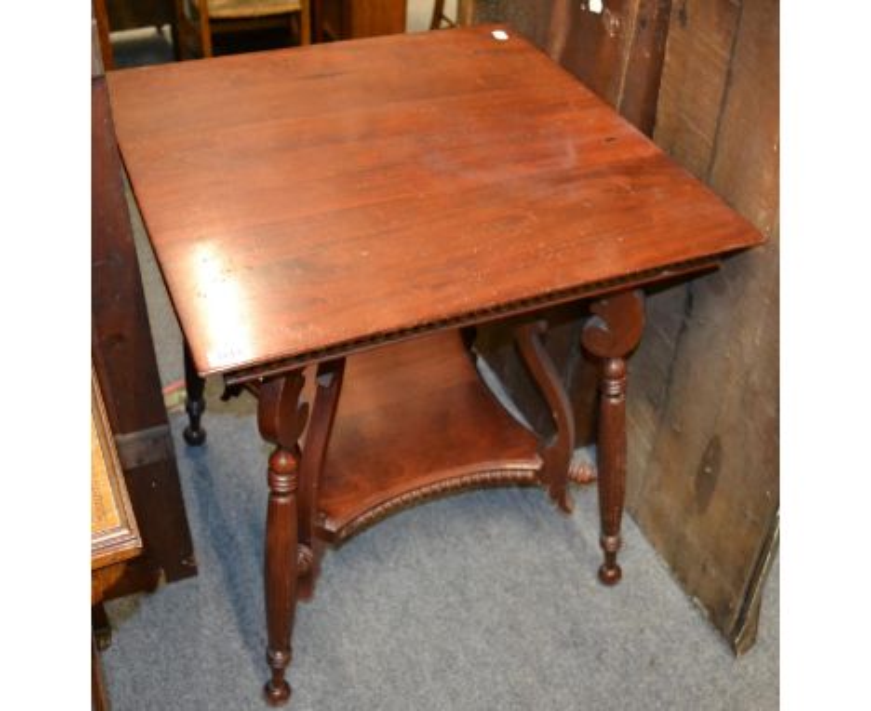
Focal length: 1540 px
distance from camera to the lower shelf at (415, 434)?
The lower shelf at (415, 434) is at a depth of 2.97 m.
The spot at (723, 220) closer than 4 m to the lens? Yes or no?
Yes.
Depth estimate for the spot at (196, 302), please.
The distance from the camera to the spot at (196, 302) is 2.29 m.
